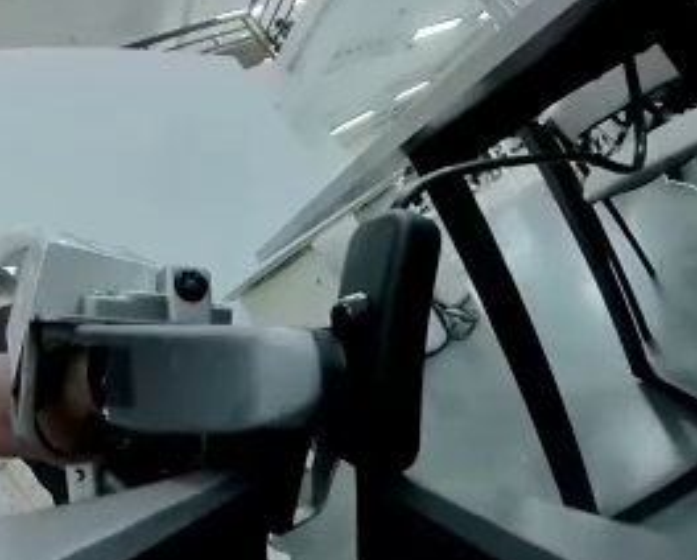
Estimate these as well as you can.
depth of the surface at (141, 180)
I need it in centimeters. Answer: 189 cm
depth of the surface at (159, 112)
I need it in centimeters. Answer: 204 cm
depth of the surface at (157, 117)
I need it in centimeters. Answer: 202 cm
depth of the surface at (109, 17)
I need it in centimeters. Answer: 529 cm
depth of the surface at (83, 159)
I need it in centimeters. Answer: 174 cm
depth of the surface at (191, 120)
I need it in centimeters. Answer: 213 cm
